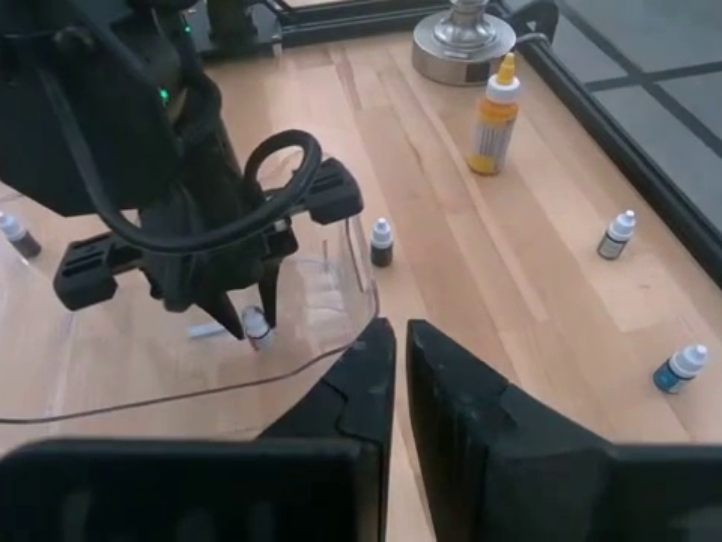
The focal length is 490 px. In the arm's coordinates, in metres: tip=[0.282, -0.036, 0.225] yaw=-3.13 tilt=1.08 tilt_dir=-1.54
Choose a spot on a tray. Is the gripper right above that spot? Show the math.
Tray: pixel (143, 395)
Spot straight below the gripper: below the picture
Gap right in the picture ≈ -0.170 m
Gap up in the picture ≈ 0.106 m
Picture right, in the arm's axes = (cos(yaw), sin(yaw)) = (cos(-3.13), sin(-3.13)) = (-1.000, -0.012)
Picture up, in the arm's axes = (-sin(yaw), cos(yaw)) = (0.012, -1.000)
Move = gap right × picture right + gap up × picture up = -0.170 × (-1.000, -0.012) + 0.106 × (0.012, -1.000) = (0.171, -0.104) m
Target = tip + move = (0.282, -0.036) + (0.171, -0.104) = (0.453, -0.140) m
Length of the move = √(0.171² + (-0.104)²) = 0.200 m
Lined up (within 0.02 m)? 0.200 ≥ 0.02, so no
